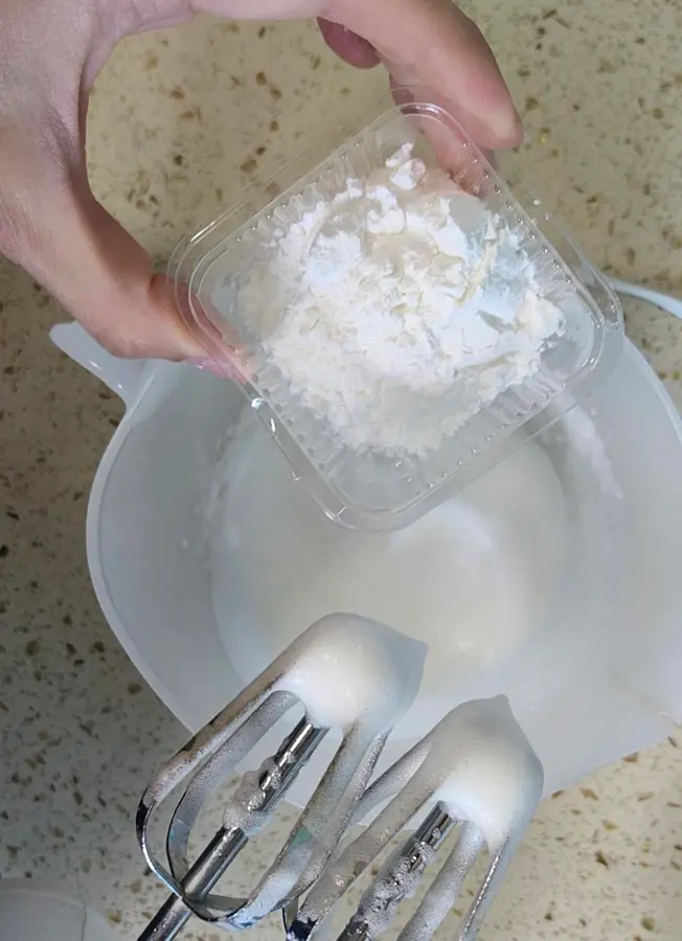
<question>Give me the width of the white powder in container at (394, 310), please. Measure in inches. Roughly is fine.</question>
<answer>3 in</answer>
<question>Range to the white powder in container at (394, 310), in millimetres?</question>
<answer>354 mm</answer>
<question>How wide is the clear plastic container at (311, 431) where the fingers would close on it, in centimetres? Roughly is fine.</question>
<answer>11 cm</answer>
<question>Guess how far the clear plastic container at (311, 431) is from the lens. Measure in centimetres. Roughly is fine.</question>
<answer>38 cm</answer>
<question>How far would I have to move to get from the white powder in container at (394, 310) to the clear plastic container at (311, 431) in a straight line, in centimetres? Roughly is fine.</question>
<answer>4 cm</answer>
